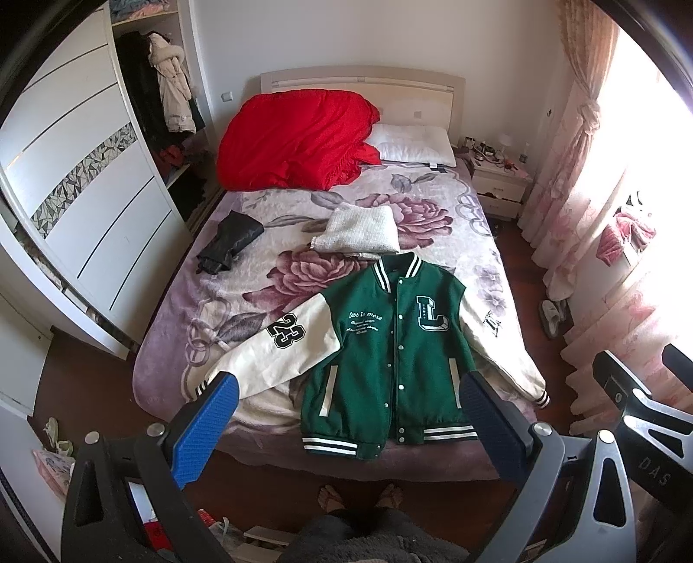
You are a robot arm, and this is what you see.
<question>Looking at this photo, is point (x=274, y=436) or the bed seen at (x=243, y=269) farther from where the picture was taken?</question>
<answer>The bed seen at (x=243, y=269)</answer>
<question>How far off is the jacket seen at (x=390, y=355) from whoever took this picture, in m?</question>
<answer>~0.545 meters</answer>
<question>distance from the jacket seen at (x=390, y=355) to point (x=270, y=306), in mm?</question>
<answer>~317 millimeters</answer>
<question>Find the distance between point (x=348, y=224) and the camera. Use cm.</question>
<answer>~72.9 centimeters</answer>
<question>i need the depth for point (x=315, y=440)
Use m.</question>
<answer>~0.429 meters</answer>
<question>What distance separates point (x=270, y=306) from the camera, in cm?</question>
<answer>~64.2 centimeters</answer>
